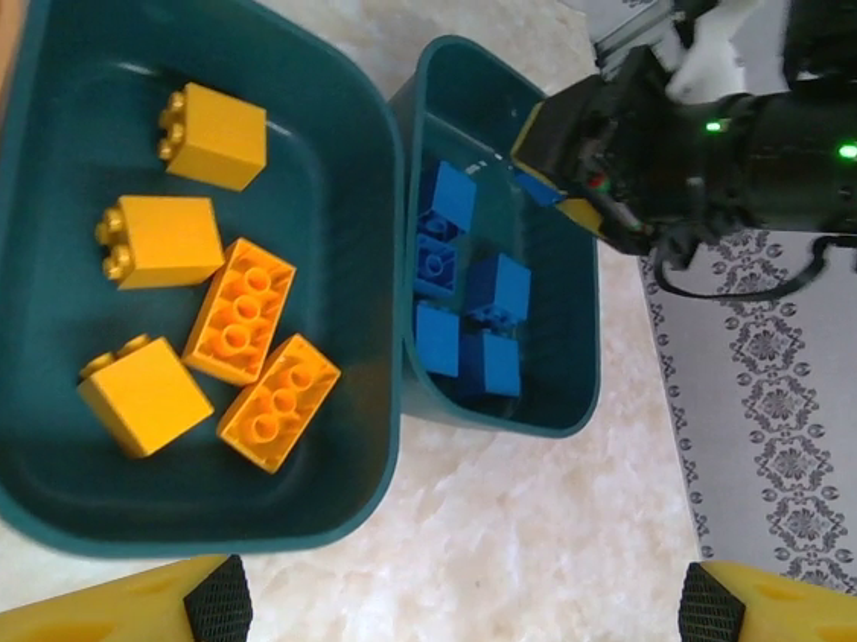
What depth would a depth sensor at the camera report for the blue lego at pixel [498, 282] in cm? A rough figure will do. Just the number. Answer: 40
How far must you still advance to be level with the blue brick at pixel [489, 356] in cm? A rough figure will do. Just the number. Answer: 28
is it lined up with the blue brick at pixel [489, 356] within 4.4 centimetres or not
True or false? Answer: False
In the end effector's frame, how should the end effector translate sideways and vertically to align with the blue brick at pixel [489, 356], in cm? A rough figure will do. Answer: right by 2 / down by 9
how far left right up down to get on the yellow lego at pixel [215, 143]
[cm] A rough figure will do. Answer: left by 12 / up by 4
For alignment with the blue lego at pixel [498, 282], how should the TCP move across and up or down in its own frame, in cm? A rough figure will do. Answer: right by 2 / down by 5
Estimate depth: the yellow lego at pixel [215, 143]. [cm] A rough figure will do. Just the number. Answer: 28
